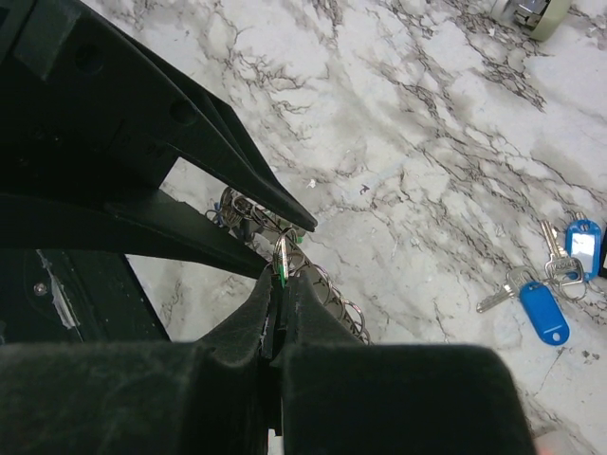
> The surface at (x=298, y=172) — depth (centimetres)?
It's roughly 33.5 centimetres from the lens.
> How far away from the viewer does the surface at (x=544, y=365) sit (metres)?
Roughly 0.273 metres from the viewpoint.
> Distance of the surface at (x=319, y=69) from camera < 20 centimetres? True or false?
false
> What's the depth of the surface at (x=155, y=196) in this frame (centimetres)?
Roughly 16.7 centimetres from the viewpoint.
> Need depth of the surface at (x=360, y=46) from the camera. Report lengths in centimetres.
It's 35.8 centimetres away.
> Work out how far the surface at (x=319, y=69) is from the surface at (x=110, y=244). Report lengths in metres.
Close to 0.287 metres.
